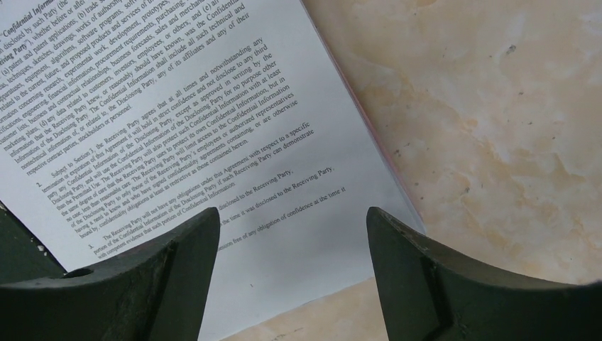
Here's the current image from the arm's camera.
> Which lies at a shorter distance from the camera: the spot at x=458, y=306 or the printed sheet at pixel x=177, y=106?
the spot at x=458, y=306
> depth from camera for the spot at x=355, y=217
A rough figure will do.
approx. 187 mm
> Depth to the spot at x=27, y=183, please. A rough figure will do.
approx. 185 mm
> What distance is the spot at x=59, y=163 from the camera at? A rough figure will do.
approx. 183 mm
